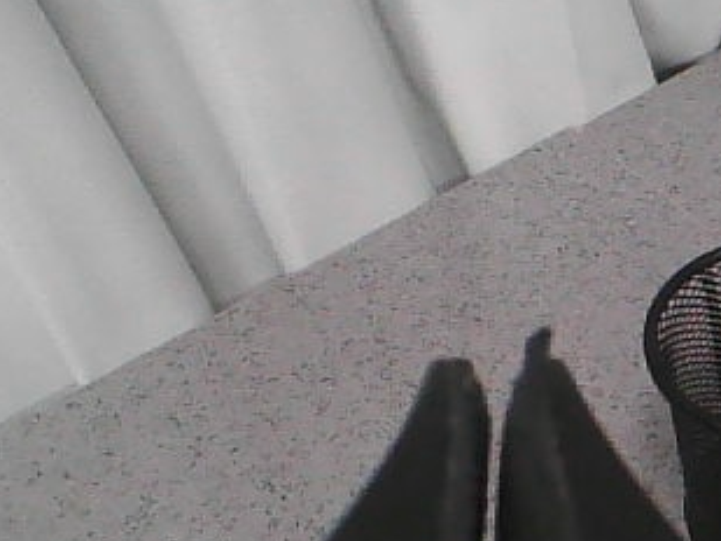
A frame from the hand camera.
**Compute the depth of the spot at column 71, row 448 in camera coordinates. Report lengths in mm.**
563

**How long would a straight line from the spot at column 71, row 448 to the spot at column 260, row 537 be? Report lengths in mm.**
117

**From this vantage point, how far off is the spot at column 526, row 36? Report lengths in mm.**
593

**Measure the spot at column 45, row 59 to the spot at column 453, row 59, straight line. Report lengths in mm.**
204

